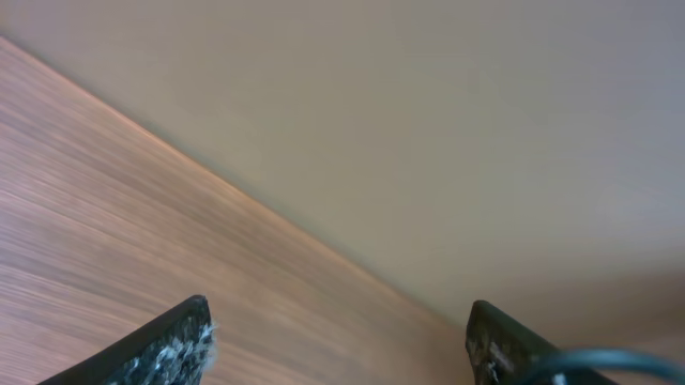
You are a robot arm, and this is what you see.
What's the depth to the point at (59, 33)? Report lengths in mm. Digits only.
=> 424
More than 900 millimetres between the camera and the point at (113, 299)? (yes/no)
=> No.
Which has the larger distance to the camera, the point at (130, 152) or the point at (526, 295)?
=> point at (526, 295)
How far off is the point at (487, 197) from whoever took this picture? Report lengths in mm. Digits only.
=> 568
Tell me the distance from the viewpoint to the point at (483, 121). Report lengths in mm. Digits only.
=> 478
